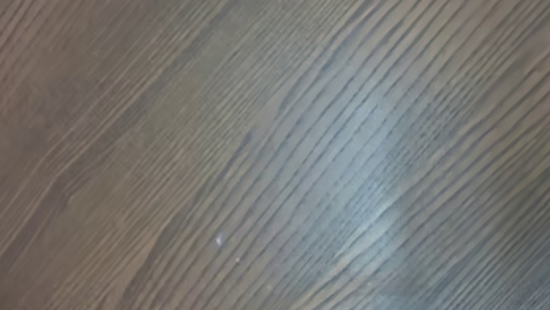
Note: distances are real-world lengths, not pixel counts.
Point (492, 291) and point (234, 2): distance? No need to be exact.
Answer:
Close to 31 centimeters.
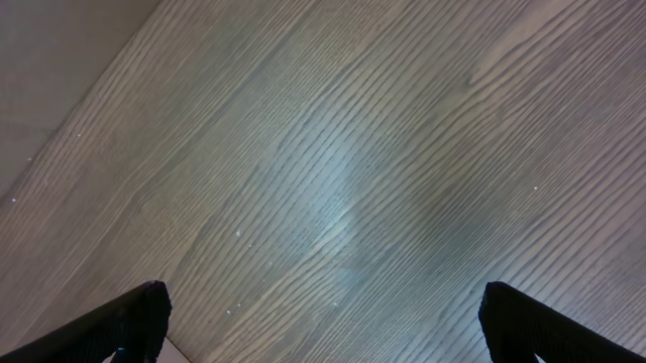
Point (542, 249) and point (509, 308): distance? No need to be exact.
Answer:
Close to 36 centimeters.
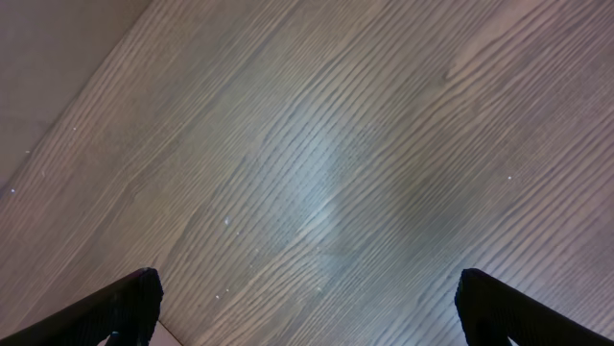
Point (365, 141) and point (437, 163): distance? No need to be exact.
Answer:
Close to 9 centimeters.
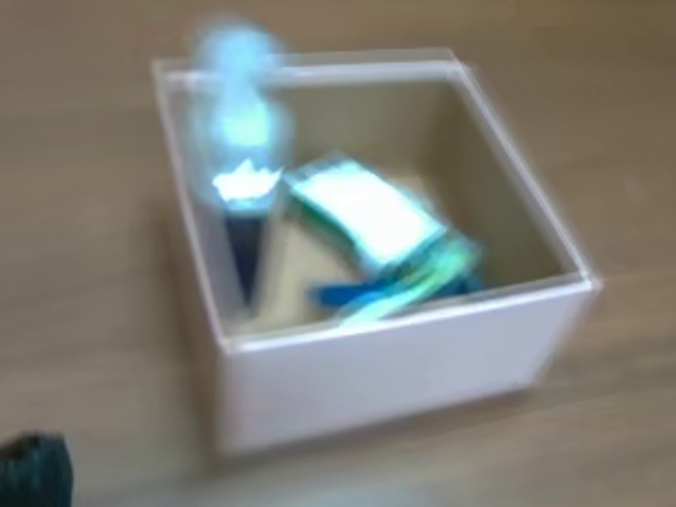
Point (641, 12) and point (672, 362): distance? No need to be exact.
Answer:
Close to 43 centimeters.
